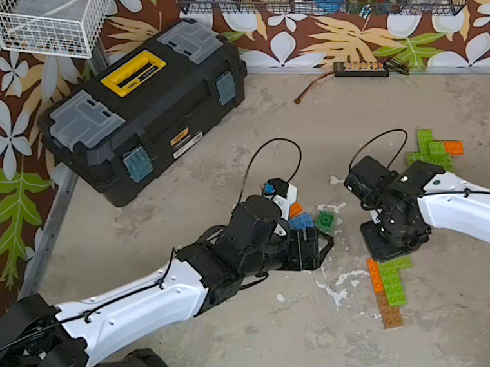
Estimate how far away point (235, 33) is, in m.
1.18
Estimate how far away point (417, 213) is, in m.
0.63
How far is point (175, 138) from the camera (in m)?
1.00
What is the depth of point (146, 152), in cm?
92.1
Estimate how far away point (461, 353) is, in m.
0.82
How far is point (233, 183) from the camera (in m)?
1.02
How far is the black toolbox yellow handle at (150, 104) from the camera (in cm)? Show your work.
Edge pixels: (114, 63), (187, 144)
Actual size ≈ 22.5 cm
Apparent size = √((187 - 114)² + (144 - 63)²) = 109 px
Focal length ≈ 470 px
Distance from the camera = focal length · actual size / apparent size = 470 · 22.5 / 109 = 97.0 cm
